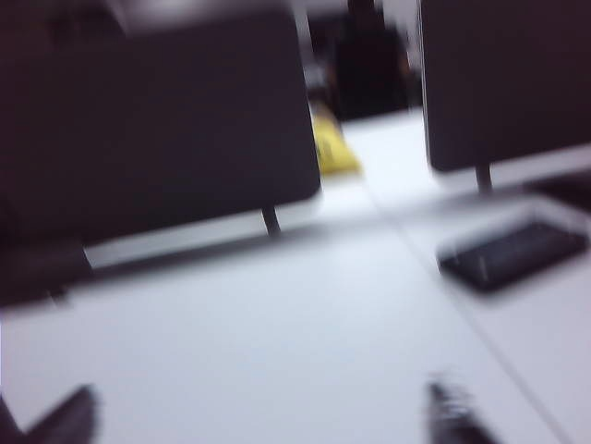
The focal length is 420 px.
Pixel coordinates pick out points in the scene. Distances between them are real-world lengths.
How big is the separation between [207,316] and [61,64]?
0.438 m

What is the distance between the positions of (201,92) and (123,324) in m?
0.363

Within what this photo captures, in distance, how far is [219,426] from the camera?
1.207ft

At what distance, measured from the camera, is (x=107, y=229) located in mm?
743

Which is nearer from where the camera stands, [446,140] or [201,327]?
[201,327]

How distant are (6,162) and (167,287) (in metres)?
0.343

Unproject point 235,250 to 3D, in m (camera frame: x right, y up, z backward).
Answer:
(-0.110, -0.049, -0.699)

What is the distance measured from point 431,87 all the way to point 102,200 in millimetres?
595

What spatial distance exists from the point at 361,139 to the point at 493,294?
0.901m

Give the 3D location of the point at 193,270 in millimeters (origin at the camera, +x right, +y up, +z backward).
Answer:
(-167, -78, -655)

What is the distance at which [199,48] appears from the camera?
25.14 inches

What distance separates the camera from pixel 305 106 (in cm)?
69.1

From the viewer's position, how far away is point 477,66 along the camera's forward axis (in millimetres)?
706

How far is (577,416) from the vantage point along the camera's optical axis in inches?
12.51

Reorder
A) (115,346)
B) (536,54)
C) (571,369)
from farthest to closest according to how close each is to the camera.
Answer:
1. (536,54)
2. (115,346)
3. (571,369)

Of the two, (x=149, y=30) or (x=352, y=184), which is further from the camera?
(x=352, y=184)

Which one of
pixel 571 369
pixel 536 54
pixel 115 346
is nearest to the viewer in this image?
pixel 571 369

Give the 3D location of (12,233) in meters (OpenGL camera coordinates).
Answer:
(-0.499, -0.022, -0.729)

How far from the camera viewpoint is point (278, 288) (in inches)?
22.14

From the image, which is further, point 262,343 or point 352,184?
point 352,184

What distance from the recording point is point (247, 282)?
23.32 inches

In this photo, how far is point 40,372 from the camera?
1.579 feet

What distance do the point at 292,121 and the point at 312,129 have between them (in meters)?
0.040
